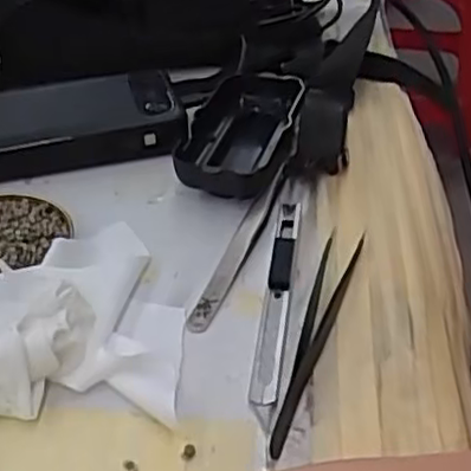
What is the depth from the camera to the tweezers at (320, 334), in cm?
32.2
